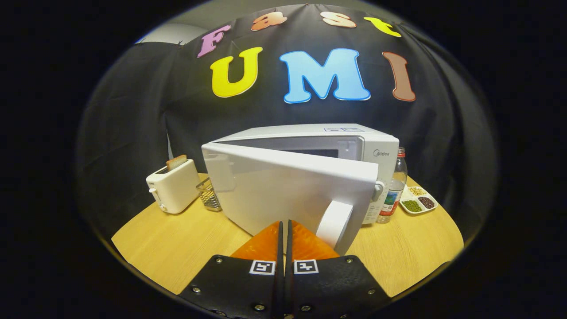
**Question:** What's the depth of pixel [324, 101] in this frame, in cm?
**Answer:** 49.6

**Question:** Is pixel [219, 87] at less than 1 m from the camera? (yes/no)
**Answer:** yes

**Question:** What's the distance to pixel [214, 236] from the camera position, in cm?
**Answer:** 29.6

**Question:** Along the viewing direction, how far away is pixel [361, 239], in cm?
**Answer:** 25.4

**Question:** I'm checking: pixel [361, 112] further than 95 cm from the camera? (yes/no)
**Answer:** no

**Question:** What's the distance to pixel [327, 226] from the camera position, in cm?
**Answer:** 10.8

